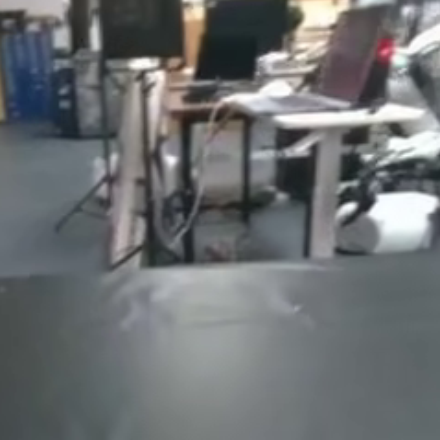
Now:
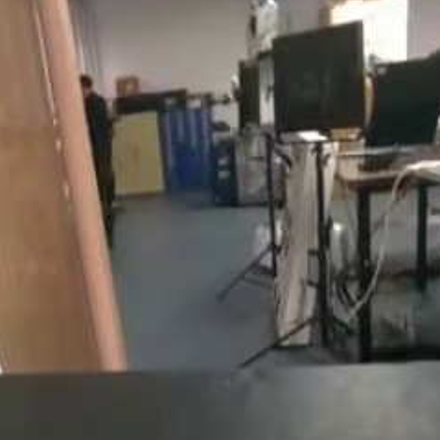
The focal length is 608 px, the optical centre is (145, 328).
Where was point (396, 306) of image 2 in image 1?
[221, 235]
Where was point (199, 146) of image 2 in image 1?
[40, 73]
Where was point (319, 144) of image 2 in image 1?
[143, 72]
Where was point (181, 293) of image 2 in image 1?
[17, 225]
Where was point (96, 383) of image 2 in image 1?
out of view
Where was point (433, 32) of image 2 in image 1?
out of view
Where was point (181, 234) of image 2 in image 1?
[19, 165]
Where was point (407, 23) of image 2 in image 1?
out of view
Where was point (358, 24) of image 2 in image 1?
out of view
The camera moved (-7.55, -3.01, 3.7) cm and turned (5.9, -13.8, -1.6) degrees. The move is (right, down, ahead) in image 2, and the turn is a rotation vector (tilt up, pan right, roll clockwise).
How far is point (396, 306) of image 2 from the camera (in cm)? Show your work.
Same point in image 1: (221, 235)
Lens distortion: small
Without the rotation = (221, 235) rotated by (-5.9, 13.8, 1.6) degrees = (378, 299)
Parallax in x = 378 - 396 = -18 px
Pixels from centre = 378 - 145 = 233 px
Depth = (focal length · move right - pixels from centre · move ahead) / parallax = (608 · (-7.55) - 233 · 3.7) / (-18) = (-4590.4 - 862.1) / (-18) = -5452.5 / (-18) = 302.9 cm
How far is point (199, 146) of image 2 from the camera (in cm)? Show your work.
Same point in image 1: (40, 73)
Lens distortion: small
Without the rotation = (40, 73) rotated by (-5.9, 13.8, 1.6) degrees = (195, 146)
Parallax in x = 195 - 199 = -4 px, too small to triangulate
Depth by eye ≈ 642.5 cm
